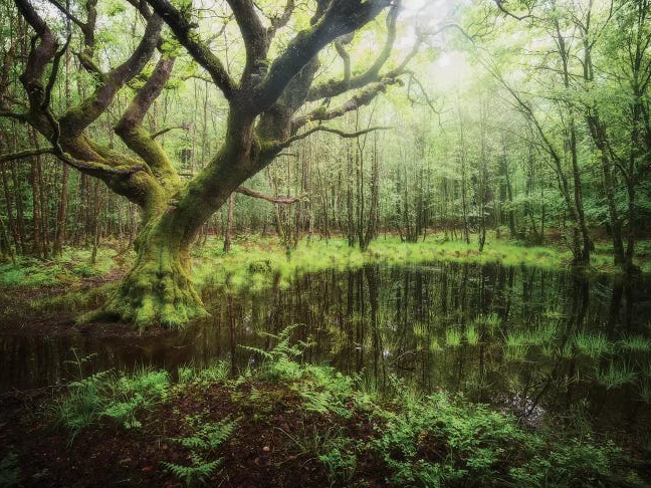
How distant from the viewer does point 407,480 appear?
2.42m

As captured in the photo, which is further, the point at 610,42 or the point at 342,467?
the point at 610,42

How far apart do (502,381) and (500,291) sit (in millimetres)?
6586

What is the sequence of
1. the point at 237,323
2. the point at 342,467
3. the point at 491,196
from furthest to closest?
the point at 491,196 → the point at 237,323 → the point at 342,467

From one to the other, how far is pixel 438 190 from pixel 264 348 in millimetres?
32048

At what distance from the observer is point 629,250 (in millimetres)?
12260

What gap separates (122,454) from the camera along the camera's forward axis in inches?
106

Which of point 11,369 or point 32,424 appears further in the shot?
point 11,369

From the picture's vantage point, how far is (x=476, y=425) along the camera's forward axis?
3275 mm

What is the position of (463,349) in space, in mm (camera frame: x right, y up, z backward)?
(2610, -2002, -5948)

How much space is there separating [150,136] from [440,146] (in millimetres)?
23147

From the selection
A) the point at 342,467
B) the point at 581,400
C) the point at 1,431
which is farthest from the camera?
the point at 581,400

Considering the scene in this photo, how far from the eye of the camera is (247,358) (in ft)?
17.5

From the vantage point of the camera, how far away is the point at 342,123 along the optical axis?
2158 cm

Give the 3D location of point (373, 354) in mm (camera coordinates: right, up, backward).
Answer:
(856, -1994, -5643)

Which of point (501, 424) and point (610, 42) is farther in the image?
point (610, 42)

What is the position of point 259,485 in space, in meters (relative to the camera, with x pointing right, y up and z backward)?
(-0.50, -1.82, -2.37)

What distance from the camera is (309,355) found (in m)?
5.59

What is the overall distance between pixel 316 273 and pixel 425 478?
11765 mm

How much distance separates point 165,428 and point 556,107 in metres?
17.5

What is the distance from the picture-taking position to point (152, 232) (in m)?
7.64

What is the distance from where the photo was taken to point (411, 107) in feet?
29.9

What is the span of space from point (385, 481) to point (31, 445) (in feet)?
10.2
